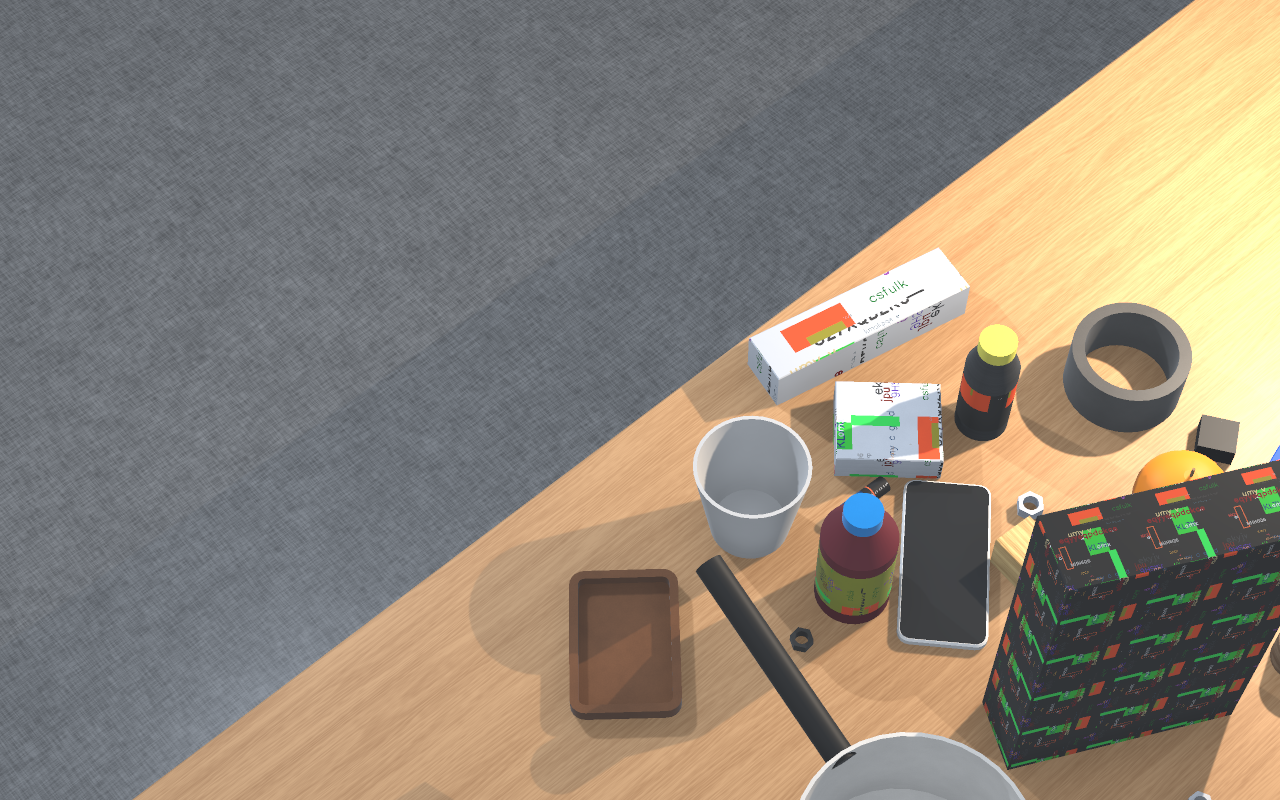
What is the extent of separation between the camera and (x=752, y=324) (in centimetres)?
285.7

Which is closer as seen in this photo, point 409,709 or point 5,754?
point 409,709

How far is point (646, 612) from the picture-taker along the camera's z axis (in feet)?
5.248

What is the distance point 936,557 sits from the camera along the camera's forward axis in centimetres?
161.5

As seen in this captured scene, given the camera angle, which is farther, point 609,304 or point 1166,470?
point 609,304

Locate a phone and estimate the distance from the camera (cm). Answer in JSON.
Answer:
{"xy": [944, 565], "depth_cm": 161.1}

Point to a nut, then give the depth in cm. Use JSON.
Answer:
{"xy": [801, 633], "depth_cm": 158.6}

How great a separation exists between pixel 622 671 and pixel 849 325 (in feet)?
1.146

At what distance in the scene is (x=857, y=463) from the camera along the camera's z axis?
1.647 metres

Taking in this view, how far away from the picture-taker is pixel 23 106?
3095 millimetres

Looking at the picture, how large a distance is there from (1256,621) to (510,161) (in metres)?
1.800

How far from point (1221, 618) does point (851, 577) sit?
0.908 ft

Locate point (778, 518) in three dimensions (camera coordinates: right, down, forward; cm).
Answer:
(10.5, 9.0, 155.6)

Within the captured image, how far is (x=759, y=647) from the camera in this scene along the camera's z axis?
4.803 feet

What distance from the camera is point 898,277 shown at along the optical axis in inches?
67.77

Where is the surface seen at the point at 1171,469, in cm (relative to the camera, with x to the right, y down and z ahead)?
(40.9, 5.4, 158.5)

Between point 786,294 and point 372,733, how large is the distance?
57.00 inches

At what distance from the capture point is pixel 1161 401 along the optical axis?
1.651 meters

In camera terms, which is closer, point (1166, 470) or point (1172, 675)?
point (1172, 675)
